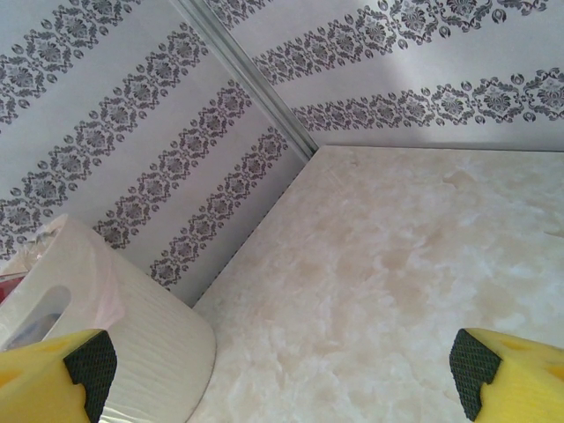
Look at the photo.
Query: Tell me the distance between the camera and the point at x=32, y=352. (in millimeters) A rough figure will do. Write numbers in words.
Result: Seventy-six millimetres.
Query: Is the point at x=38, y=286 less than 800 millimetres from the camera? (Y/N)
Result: Y.
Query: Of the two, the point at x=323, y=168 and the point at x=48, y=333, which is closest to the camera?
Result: The point at x=48, y=333.
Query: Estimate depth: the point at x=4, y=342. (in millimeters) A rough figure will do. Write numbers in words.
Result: Three hundred sixty-seven millimetres.
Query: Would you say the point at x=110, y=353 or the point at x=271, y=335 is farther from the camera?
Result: The point at x=271, y=335.
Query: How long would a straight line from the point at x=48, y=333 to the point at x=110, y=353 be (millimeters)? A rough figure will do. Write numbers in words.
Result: Three hundred ninety-seven millimetres.
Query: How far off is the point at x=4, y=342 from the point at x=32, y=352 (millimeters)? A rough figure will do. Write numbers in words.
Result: Three hundred ninety-three millimetres.
